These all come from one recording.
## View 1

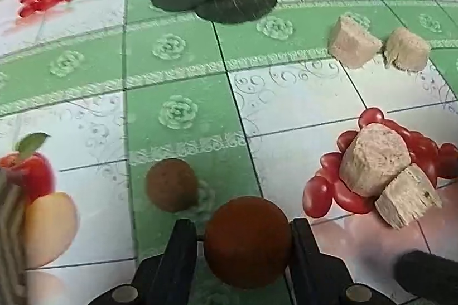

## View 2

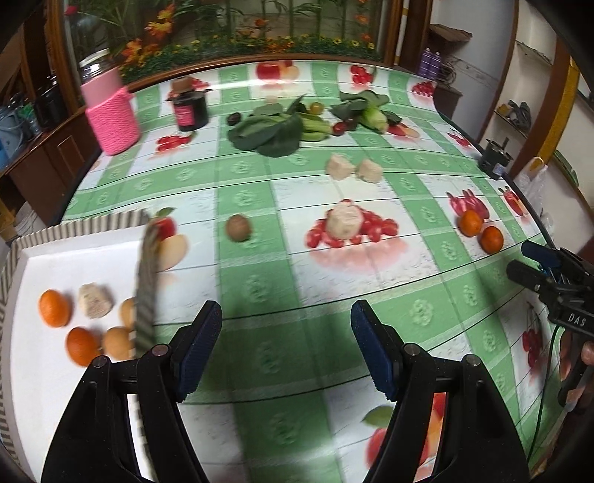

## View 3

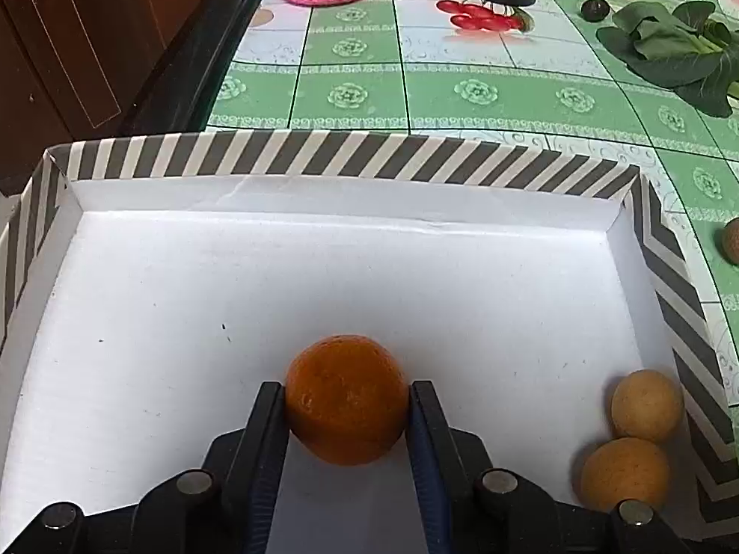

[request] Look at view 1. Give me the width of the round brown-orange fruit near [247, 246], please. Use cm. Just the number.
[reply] 3
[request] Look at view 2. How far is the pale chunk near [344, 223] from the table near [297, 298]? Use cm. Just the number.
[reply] 7
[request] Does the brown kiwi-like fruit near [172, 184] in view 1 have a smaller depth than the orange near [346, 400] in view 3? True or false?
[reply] false
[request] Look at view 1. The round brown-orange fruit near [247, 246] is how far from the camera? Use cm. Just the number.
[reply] 10
